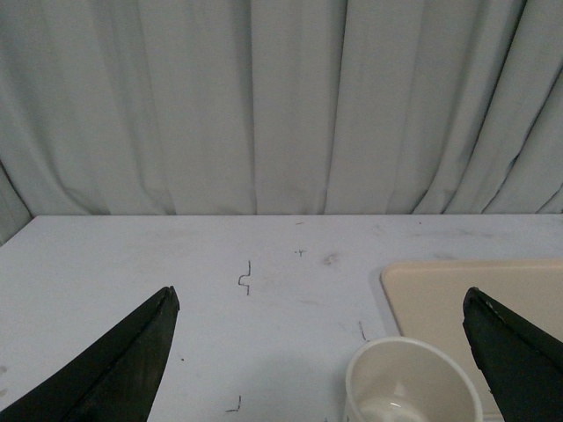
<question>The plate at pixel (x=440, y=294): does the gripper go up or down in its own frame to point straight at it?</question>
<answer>down</answer>
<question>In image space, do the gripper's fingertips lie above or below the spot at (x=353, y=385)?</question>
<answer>above</answer>
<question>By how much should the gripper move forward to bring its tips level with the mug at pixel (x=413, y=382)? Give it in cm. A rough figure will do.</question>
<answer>12cm</answer>
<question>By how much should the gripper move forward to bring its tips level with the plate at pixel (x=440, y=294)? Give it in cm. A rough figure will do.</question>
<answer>27cm</answer>
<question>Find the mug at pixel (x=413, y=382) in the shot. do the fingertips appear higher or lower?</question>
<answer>higher</answer>
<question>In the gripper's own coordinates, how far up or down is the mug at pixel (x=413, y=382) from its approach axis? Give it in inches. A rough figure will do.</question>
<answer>down: 9in</answer>
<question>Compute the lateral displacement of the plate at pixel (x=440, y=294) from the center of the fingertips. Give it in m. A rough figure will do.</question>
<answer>right: 0.20m</answer>
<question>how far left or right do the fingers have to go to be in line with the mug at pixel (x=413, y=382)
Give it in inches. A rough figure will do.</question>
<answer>right: 4in</answer>
